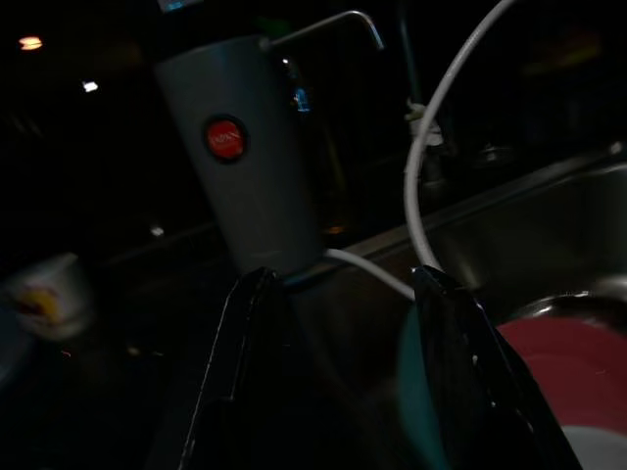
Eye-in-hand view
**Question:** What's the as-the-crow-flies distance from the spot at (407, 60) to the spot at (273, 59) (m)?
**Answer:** around 0.204 m

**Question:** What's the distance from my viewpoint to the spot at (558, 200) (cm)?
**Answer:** around 52.7 cm

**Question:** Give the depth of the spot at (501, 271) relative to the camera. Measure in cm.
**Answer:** around 52.1 cm

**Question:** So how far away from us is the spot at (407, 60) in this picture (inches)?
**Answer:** around 19.7 in

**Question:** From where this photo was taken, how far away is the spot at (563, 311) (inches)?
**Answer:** around 19.2 in

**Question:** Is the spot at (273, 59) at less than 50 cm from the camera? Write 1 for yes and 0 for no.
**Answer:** 1

